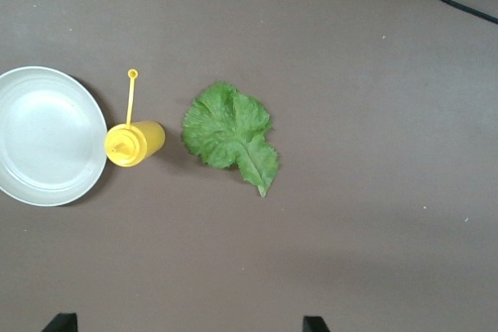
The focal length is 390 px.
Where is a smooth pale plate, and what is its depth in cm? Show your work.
Position in the image: (39, 124)
Endpoints: (39, 67), (39, 205)
Span in pixels = 205 − 67 = 138 px
Actual span ≈ 19.7 cm
Depth = focal length × actual span ÷ span in pixels = 390 × 19.7 ÷ 138 = 55.7 cm
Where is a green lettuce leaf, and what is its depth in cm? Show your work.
Position in the image: (226, 123)
Endpoints: (190, 108), (277, 158)
Span in pixels = √((277 − 190)² + (158 − 108)²) = 100 px
Actual span ≈ 14.2 cm
Depth = focal length × actual span ÷ span in pixels = 390 × 14.2 ÷ 100 = 55.4 cm
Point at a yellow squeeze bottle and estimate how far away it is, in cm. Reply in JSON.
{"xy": [131, 143], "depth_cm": 40.9}
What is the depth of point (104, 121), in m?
0.532
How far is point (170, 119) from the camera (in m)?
0.553
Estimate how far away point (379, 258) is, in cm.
57.7
